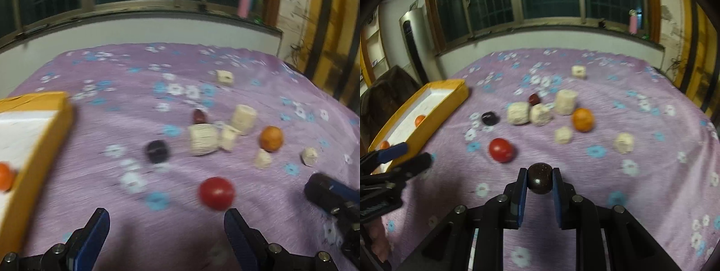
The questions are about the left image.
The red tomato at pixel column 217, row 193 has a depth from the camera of 14 centimetres.
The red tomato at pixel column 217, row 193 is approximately 3 centimetres in width.
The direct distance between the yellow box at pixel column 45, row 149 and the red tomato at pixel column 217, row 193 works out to 17 centimetres.
